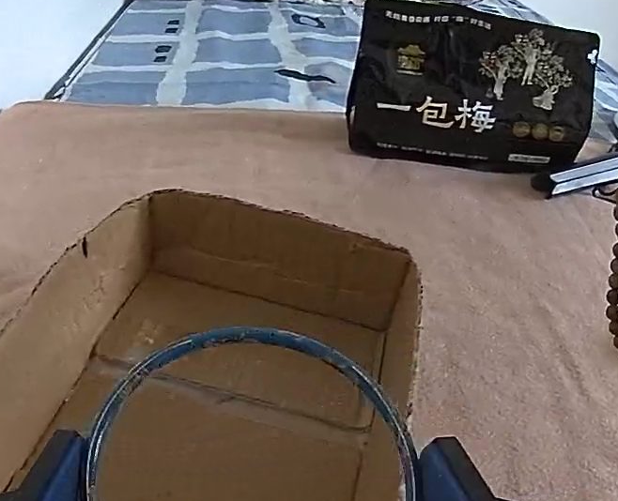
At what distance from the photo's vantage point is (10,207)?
414mm

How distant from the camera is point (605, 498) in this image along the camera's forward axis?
0.266 meters

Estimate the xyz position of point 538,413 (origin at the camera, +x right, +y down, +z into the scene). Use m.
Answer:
(0.137, 0.092, 0.312)

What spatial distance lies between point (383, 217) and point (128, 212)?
21.3cm

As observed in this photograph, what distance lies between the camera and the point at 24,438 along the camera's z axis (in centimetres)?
24.2

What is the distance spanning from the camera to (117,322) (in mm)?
319

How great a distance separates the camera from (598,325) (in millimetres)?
382

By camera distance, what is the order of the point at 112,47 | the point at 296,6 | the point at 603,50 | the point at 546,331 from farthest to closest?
the point at 603,50
the point at 296,6
the point at 112,47
the point at 546,331

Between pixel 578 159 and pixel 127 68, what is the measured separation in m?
0.581

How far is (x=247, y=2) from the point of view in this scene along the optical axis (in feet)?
3.484

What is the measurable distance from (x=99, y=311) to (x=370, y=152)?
0.321 meters

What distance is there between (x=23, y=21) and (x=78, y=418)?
500 mm

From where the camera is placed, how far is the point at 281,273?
0.344 meters

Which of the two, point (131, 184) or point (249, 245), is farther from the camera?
point (131, 184)

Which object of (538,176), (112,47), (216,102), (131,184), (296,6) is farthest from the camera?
(296,6)

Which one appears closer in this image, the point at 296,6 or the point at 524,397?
the point at 524,397

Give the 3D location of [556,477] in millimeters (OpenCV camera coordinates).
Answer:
(137, 119, 276)

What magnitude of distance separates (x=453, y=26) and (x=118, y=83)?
40.5 cm

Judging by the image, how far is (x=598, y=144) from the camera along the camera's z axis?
649 millimetres

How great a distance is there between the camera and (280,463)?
265 millimetres

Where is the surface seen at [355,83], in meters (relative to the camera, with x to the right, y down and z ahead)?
(0.043, -0.150, 0.505)

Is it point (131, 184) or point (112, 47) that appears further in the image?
point (112, 47)

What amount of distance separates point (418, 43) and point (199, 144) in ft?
0.715
